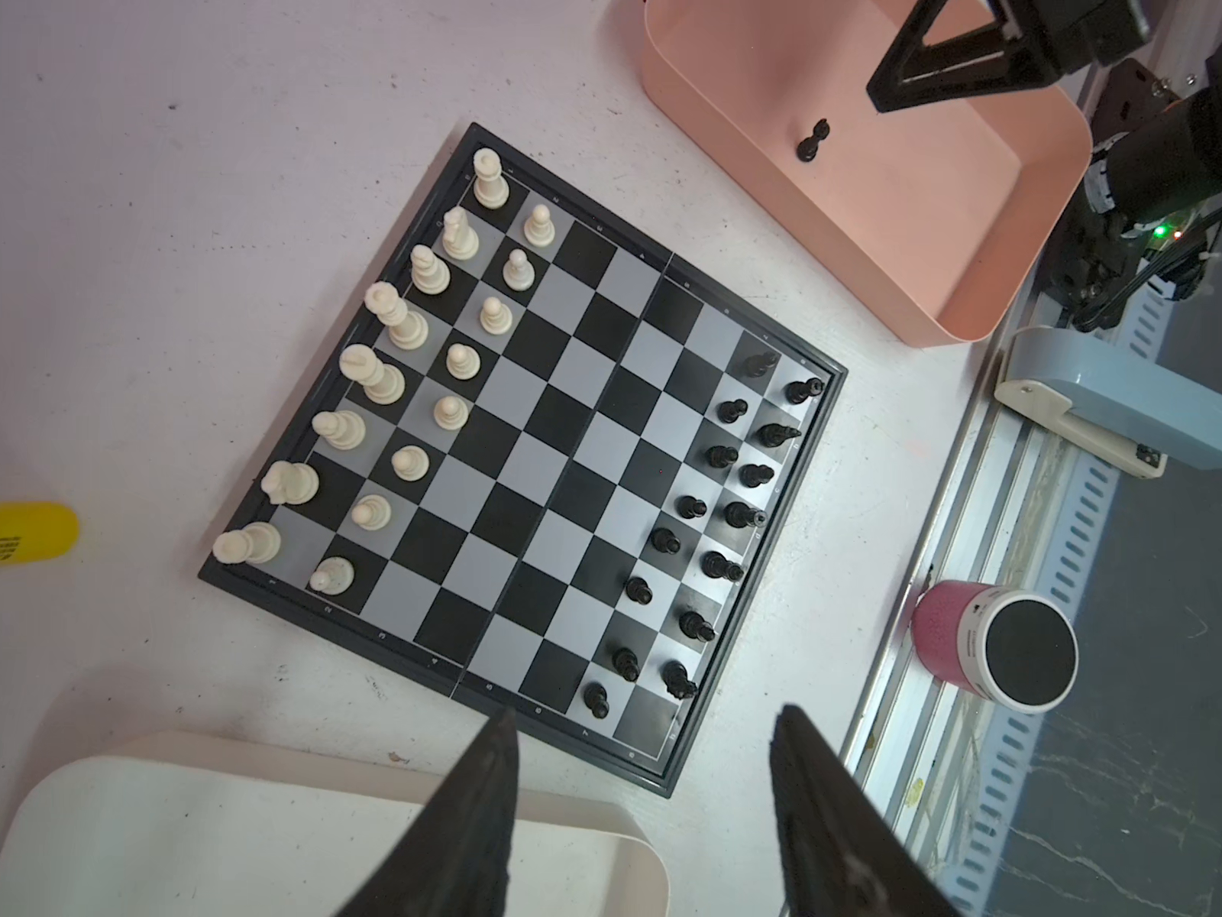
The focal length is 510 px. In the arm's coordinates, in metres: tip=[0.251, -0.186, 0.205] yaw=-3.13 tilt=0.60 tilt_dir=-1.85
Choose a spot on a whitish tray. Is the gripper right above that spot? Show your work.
Whitish tray: pixel (221, 824)
Going straight down, the gripper lands at: (570, 596)
Offset right in the picture ≈ -0.162 m
Offset up in the picture ≈ -0.096 m
Picture right, in the arm's axes = (cos(yaw), sin(yaw)) = (cos(-3.13), sin(-3.13)) = (-1.000, -0.012)
Picture up, in the arm's axes = (-sin(yaw), cos(yaw)) = (0.012, -1.000)
Move = offset right × picture right + offset up × picture up = -0.162 × (-1.000, -0.012) + (-0.096) × (0.012, -1.000) = (0.161, 0.098) m
Goal = tip + move = (0.251, -0.186) + (0.161, 0.098) = (0.412, -0.088) m
Distance to move = √(0.161² + 0.098²) = 0.188 m
Lined up (within 0.02 m)? 0.188 ≥ 0.02, so no
